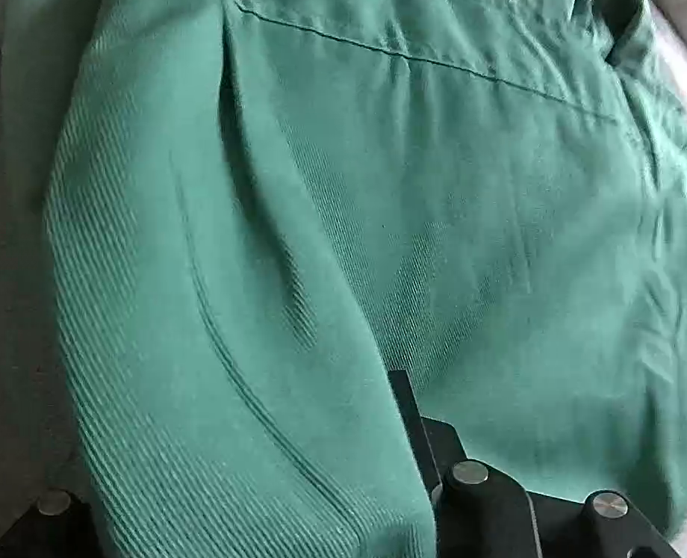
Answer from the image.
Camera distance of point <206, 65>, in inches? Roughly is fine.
4 inches
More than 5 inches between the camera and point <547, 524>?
No
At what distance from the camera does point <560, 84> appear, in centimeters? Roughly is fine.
18 centimeters
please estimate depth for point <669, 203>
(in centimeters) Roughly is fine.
23 centimeters
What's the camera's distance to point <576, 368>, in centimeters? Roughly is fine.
17 centimeters
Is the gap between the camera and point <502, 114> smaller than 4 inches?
No
